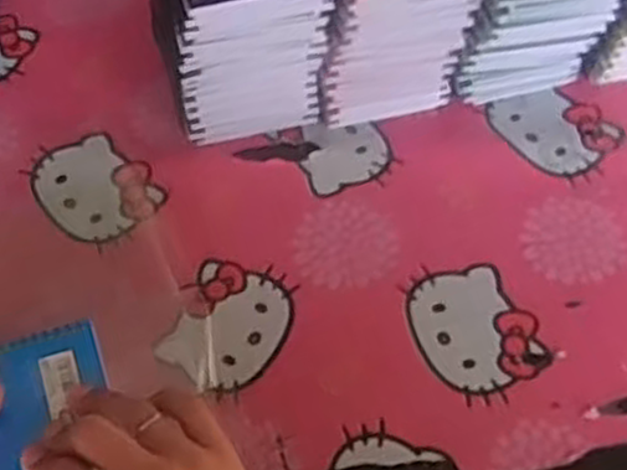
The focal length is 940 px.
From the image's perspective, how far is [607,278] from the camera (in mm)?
633

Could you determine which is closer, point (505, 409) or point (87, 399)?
point (87, 399)

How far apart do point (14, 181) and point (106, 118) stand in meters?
0.079

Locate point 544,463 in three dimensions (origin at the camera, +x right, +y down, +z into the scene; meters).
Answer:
(0.130, 0.129, 0.573)

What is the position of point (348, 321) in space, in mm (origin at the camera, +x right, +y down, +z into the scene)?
(20, 53, 600)

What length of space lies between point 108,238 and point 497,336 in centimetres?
25.2

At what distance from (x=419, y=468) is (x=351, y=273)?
4.93 inches

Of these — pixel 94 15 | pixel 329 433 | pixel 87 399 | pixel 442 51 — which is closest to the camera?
pixel 87 399

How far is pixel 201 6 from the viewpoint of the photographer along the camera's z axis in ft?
1.679

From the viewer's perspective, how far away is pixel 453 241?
24.90 inches

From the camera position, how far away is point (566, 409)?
590 millimetres

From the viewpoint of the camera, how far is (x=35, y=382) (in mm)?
496

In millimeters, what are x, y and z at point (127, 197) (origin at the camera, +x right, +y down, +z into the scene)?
(-124, -25, 613)

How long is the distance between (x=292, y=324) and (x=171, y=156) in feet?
0.468

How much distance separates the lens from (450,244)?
63.0 cm

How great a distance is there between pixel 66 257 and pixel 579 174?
1.151ft

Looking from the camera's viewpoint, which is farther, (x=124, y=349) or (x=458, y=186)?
(x=458, y=186)

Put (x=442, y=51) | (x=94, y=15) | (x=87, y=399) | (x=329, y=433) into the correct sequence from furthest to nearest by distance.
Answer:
(x=94, y=15)
(x=442, y=51)
(x=329, y=433)
(x=87, y=399)

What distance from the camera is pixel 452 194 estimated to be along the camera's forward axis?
650 millimetres

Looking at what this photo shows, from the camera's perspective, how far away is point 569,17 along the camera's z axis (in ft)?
2.048

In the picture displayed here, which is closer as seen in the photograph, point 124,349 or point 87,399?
point 87,399

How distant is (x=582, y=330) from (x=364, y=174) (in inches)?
6.58

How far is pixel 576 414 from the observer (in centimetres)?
58.9
